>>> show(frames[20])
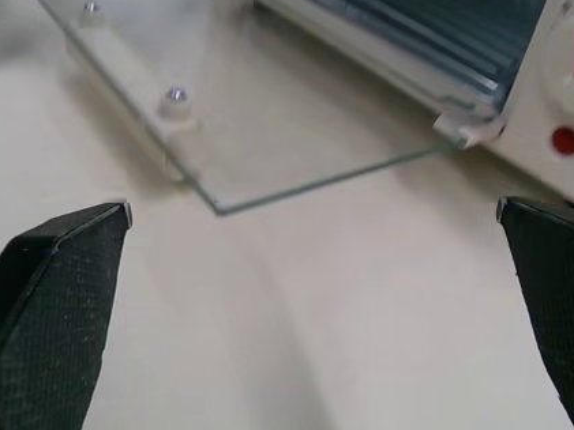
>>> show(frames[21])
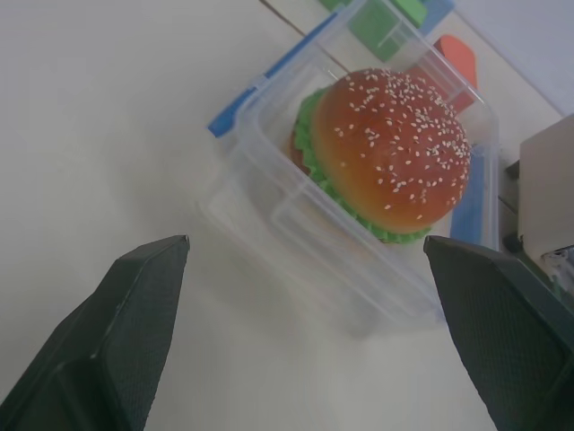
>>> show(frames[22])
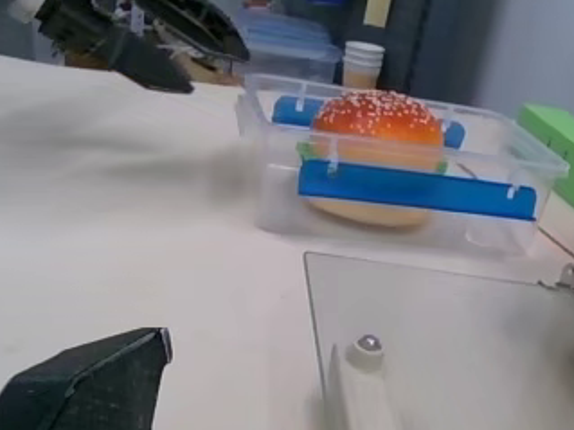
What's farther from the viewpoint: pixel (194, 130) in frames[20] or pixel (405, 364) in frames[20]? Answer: Pixel (194, 130) in frames[20].
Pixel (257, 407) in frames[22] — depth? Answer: Around 28.3cm.
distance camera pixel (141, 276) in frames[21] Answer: Around 6.9cm.
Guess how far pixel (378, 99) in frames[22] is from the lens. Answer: Around 45.4cm.
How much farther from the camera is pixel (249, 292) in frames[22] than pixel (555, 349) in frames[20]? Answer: 29.5cm.
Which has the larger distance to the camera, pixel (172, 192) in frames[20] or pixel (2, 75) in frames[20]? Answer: Pixel (2, 75) in frames[20].
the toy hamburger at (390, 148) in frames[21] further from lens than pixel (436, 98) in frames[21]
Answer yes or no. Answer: No.
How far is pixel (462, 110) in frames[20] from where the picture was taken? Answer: Around 26.0cm.
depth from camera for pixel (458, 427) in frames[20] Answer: Around 16.3cm.
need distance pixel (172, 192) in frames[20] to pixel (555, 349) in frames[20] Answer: Around 18.5cm.
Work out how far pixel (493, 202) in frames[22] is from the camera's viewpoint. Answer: Around 42.9cm.
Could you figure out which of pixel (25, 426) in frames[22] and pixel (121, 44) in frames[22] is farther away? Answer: Pixel (121, 44) in frames[22].
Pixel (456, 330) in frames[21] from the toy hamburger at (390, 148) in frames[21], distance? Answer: Around 10.6cm.
